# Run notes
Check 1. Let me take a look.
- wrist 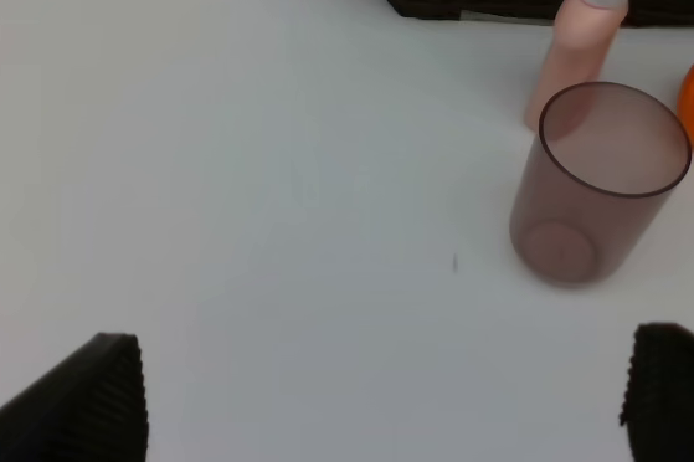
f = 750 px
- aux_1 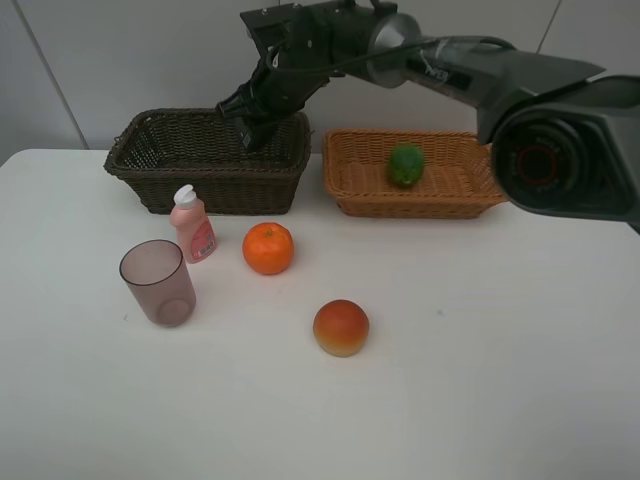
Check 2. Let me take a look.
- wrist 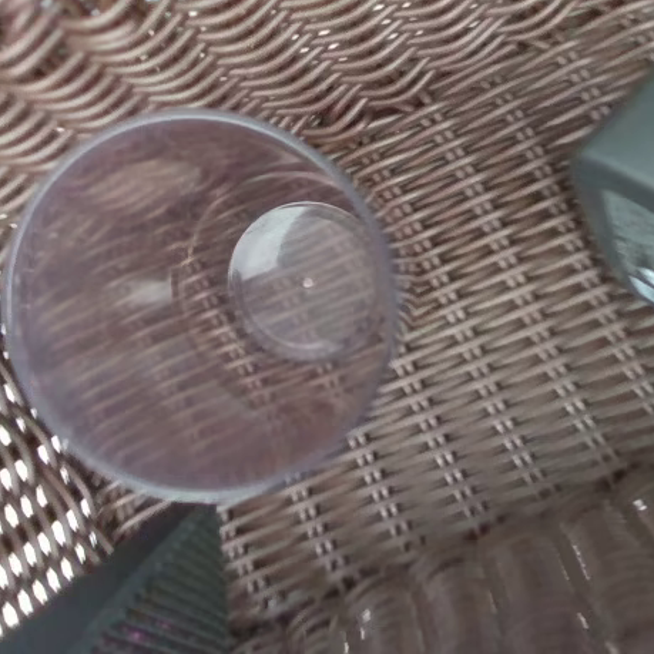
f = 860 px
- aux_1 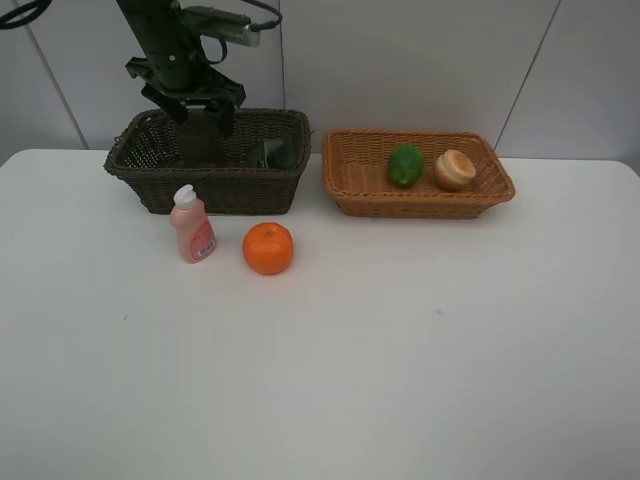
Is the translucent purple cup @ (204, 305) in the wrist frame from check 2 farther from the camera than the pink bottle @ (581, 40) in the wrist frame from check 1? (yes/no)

no

